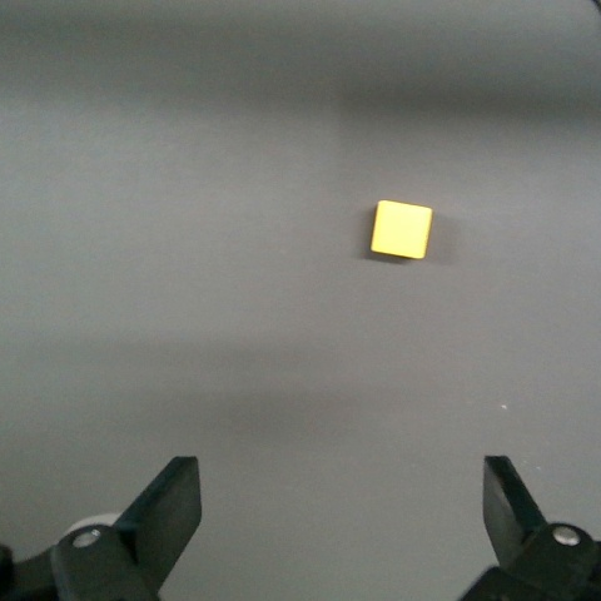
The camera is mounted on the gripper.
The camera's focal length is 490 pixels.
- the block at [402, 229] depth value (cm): 47.3
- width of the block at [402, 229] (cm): 5.9
